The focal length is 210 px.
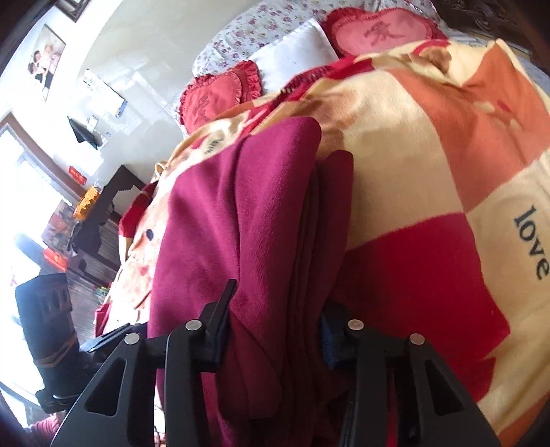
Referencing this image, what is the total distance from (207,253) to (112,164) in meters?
2.04

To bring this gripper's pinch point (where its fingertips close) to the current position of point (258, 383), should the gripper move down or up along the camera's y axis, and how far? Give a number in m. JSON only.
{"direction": "down", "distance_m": 0.031}

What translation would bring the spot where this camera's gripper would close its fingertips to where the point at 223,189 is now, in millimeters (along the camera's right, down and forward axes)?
(-39, -67, 21)

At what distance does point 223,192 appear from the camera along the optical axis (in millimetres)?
150

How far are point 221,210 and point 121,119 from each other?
5.564 feet

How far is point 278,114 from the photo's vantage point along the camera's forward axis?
248mm

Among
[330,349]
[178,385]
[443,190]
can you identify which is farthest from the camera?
[443,190]

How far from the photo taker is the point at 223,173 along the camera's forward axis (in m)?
0.16

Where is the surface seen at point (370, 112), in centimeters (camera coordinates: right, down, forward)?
(9.5, -11.9, 17.2)

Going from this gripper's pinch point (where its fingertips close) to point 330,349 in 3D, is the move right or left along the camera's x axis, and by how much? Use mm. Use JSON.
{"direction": "right", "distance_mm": 20}

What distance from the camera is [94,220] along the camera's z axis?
3.747 feet

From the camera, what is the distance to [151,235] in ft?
1.25

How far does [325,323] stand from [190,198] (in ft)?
0.52

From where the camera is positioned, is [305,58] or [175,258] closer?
[175,258]

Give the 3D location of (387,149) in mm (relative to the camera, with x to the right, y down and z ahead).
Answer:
(92, -67, 148)

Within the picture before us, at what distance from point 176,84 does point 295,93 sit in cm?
116.4

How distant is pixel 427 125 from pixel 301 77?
31.1 centimetres

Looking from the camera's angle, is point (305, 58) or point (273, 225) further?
point (305, 58)

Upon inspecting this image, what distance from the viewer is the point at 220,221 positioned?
14.6cm

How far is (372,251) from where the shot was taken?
129 millimetres

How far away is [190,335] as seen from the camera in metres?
0.07

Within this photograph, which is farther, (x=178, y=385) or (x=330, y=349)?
(x=330, y=349)

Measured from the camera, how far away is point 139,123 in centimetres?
117.9

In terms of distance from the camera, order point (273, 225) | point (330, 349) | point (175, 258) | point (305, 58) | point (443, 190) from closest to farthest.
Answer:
point (330, 349), point (273, 225), point (443, 190), point (175, 258), point (305, 58)

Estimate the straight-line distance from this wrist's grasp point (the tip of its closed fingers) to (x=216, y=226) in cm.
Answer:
6.3

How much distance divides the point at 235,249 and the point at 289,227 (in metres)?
0.05

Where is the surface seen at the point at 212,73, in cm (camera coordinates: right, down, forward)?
(-27.0, -67.7, 69.5)
